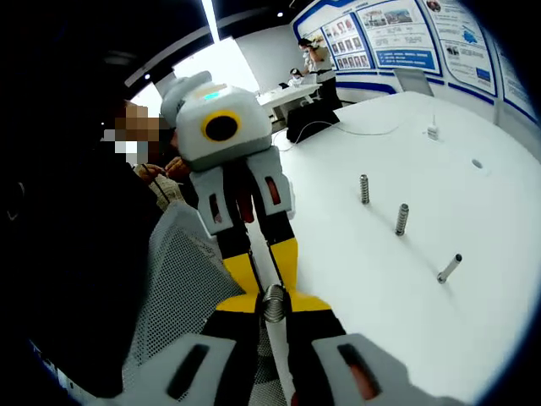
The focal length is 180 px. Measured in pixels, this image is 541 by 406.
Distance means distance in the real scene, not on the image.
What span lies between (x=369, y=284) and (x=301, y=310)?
0.566 feet

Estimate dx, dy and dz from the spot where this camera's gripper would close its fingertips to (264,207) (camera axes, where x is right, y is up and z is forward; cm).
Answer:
(-1.2, 6.3, 1.2)

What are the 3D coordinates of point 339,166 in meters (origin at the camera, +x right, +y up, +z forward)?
(0.161, 0.106, 0.408)

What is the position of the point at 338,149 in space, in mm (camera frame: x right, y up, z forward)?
(185, 172, 467)

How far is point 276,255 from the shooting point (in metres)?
0.126

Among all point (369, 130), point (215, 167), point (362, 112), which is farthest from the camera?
point (362, 112)

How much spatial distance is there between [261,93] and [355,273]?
453.0cm

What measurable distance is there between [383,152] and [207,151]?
43.2cm

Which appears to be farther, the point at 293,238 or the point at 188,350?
the point at 293,238

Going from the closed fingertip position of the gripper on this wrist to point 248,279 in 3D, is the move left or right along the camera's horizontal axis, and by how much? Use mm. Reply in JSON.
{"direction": "left", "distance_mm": 22}

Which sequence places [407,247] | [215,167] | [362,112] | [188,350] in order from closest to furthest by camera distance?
[188,350]
[215,167]
[407,247]
[362,112]

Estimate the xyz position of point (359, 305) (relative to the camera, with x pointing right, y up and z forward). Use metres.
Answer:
(0.109, -0.123, 0.184)

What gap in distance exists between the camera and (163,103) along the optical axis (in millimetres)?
100

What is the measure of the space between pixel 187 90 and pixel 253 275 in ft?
0.491

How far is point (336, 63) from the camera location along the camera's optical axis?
96.86 inches

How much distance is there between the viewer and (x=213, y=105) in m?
0.093

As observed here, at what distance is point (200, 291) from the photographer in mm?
237

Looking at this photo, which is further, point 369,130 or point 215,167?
point 369,130

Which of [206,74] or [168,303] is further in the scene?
[168,303]

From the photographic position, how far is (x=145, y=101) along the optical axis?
2.852m

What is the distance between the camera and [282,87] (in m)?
2.713

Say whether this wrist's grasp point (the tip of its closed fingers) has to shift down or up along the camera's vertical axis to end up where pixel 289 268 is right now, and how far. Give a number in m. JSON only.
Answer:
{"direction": "up", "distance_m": 0.019}

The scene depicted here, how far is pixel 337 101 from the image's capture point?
6.870ft

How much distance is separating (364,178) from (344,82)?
3.652 metres

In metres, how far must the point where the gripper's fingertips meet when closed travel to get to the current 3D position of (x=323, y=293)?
0.124

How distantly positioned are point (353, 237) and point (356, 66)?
132.03 inches

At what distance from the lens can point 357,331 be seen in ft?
0.528
